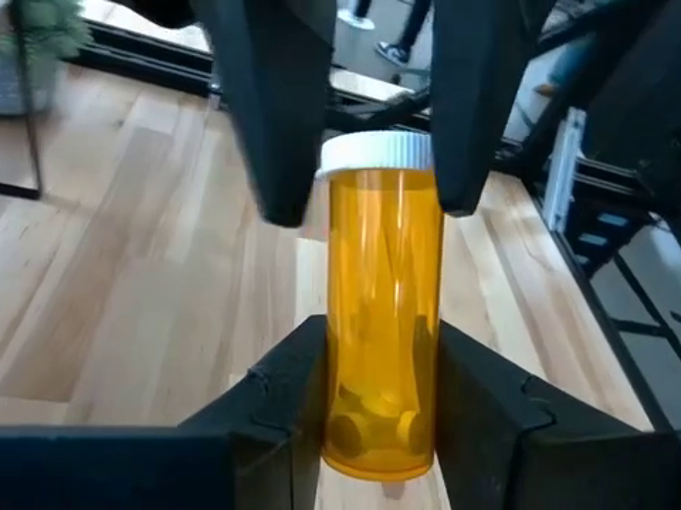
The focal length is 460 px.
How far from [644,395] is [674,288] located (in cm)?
227.6

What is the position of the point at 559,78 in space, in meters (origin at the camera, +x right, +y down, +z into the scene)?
(0.268, -0.216, 0.560)

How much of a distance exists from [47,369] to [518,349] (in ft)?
1.176

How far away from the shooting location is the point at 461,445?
0.257ft

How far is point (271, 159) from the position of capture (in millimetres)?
77

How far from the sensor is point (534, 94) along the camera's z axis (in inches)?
23.60

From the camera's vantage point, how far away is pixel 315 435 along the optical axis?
77 millimetres

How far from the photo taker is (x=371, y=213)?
8.6 cm

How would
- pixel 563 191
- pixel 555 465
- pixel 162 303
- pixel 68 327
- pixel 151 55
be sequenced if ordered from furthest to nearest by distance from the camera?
pixel 563 191 → pixel 151 55 → pixel 162 303 → pixel 68 327 → pixel 555 465

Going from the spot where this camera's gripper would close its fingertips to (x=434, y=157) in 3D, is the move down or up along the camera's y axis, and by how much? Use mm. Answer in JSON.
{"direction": "up", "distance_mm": 37}

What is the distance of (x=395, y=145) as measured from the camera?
0.085 meters

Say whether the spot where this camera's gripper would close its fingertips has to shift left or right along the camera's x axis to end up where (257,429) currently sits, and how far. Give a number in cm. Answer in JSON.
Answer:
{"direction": "left", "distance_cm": 2.0}

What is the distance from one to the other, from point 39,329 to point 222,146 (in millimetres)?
256

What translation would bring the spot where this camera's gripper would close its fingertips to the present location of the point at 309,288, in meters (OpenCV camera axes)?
(-0.035, 0.007, 0.268)

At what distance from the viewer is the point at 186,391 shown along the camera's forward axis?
28.6cm

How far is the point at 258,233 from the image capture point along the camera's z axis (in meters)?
0.403

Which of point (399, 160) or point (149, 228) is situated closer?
point (399, 160)

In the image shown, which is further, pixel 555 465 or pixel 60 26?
pixel 60 26

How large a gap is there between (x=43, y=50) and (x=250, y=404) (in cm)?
42.3

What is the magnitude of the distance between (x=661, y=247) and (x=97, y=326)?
293.4 centimetres

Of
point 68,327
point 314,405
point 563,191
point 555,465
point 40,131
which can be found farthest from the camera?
point 563,191

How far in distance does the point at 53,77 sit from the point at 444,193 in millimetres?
450

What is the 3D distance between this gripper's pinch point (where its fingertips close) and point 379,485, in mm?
223

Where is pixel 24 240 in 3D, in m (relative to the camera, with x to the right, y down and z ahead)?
(-0.225, -0.011, 0.324)

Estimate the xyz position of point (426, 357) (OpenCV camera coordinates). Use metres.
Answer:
(0.016, 0.020, 0.088)

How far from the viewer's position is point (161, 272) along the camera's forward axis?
34.1 cm

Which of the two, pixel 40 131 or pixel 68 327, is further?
pixel 40 131
